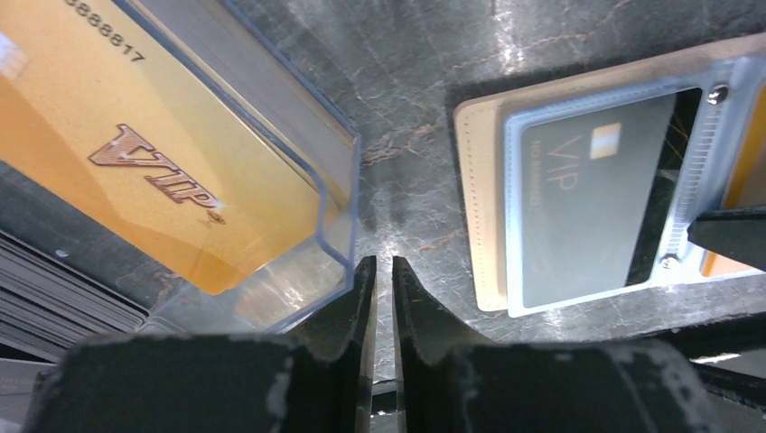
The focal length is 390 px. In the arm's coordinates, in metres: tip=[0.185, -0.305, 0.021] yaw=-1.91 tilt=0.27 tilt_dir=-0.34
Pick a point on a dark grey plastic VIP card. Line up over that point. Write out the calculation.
Dark grey plastic VIP card: at (589, 152)
Where the gripper would land: (384, 244)
Offset right in the image ≈ 0.067 m
Offset up in the image ≈ 0.046 m
Image right, in the arm's axes = (cos(yaw), sin(yaw)) = (cos(-1.91), sin(-1.91)) = (-0.333, -0.943)
Image up, in the arm's axes = (-sin(yaw), cos(yaw)) = (0.943, -0.333)
Move = offset right × image right + offset up × image up = 0.067 × (-0.333, -0.943) + 0.046 × (0.943, -0.333) = (0.021, -0.078) m
New position = tip + move = (0.185, -0.305) + (0.021, -0.078) = (0.206, -0.383) m
Length of the move = √(0.021² + (-0.078)²) = 0.081 m
Lined up to begin with (within 0.02 m)? 0.081 ≥ 0.02, so no
